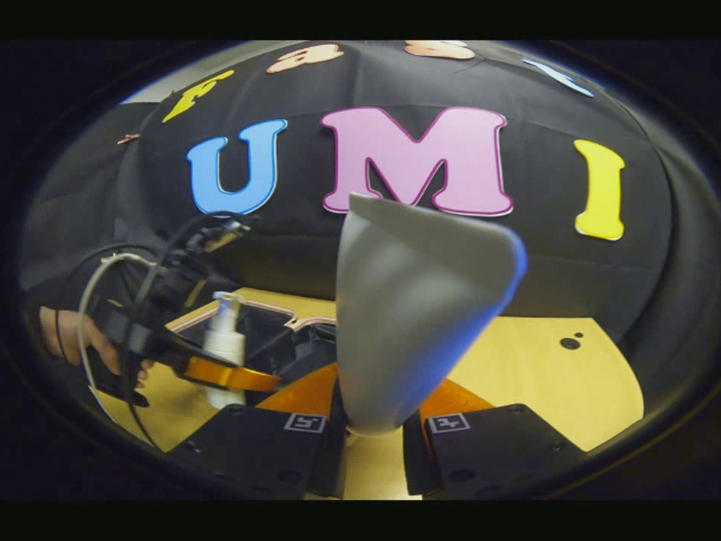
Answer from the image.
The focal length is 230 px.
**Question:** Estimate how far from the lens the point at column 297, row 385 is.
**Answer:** 102 mm

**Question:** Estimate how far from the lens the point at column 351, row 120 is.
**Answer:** 350 mm

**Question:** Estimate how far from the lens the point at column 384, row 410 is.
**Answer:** 72 mm

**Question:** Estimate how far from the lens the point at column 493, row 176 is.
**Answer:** 330 mm

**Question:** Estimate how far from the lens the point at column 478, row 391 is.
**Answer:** 279 mm

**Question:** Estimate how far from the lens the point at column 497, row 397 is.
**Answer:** 254 mm

